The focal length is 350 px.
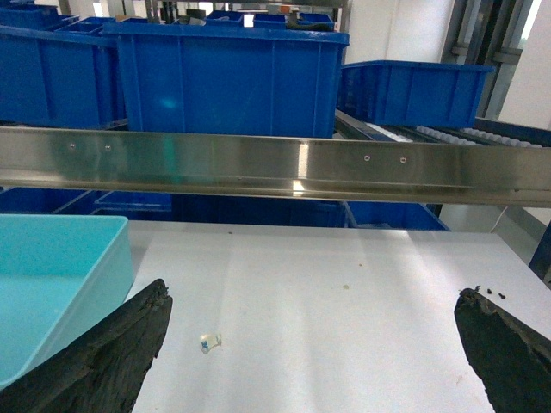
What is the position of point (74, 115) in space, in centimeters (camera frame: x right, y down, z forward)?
(-40.3, -19.2, 66.6)

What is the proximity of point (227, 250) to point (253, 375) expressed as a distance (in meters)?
0.232

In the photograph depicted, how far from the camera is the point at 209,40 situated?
0.497 metres

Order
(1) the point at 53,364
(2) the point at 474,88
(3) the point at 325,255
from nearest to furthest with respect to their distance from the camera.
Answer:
(1) the point at 53,364 < (3) the point at 325,255 < (2) the point at 474,88

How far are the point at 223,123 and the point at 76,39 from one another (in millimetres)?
310

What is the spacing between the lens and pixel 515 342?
7.8 cm

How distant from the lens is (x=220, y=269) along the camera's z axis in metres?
0.523

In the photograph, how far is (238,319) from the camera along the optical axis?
441mm

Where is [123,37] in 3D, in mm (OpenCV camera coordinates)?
(-228, -256, 494)

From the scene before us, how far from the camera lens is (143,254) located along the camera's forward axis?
54.7 centimetres

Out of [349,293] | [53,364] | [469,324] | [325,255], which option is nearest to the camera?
[53,364]

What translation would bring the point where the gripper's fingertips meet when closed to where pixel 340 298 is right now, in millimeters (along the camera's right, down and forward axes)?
(74, 97, 385)

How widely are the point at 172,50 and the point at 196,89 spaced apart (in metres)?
0.062

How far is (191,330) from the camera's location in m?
0.419

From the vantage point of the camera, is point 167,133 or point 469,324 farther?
point 167,133

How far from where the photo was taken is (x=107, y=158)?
54.7 centimetres

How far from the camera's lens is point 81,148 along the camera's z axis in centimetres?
54.0

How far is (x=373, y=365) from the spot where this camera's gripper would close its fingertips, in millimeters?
340

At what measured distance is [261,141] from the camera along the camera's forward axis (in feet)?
1.754

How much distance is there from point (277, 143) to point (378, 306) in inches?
11.14

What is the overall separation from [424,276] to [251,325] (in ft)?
0.939

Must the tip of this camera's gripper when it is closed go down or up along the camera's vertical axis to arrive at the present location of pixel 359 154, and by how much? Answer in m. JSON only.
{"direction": "up", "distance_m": 0.117}

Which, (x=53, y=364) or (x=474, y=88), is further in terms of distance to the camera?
(x=474, y=88)

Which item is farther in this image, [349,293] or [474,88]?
[474,88]

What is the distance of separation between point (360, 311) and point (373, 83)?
0.758 metres

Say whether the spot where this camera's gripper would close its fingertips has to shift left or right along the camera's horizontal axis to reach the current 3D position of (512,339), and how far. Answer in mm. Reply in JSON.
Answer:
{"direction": "right", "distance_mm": 44}

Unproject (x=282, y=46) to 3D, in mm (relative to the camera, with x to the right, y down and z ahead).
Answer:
(2, -247, 503)
